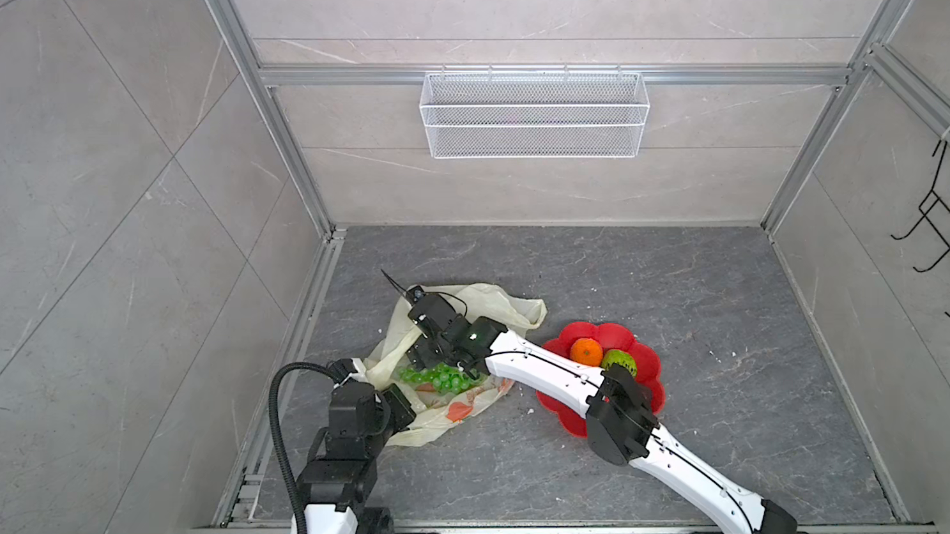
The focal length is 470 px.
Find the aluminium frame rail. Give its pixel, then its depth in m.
(333, 236), 1.243 m
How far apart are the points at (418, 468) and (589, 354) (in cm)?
38.5
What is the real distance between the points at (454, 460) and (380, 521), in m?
0.206
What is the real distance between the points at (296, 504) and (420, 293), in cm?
39.5
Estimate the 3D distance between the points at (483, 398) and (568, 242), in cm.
49.8
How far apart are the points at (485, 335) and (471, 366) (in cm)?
5.3
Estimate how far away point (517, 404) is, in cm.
92.4
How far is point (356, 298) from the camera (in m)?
1.087
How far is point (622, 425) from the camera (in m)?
0.641
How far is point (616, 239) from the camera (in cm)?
120.8
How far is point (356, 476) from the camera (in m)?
0.569
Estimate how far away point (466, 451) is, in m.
0.865
